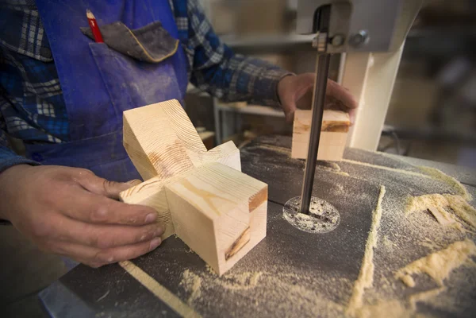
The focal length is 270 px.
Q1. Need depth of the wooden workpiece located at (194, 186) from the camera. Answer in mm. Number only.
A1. 350

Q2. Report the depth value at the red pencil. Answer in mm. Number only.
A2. 508

